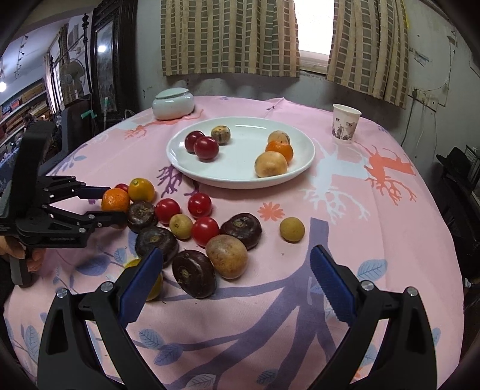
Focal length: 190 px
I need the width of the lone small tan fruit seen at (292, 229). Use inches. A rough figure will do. Roughly 1 inch.
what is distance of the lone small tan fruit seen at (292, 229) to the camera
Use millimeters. It's 179 millimeters away.
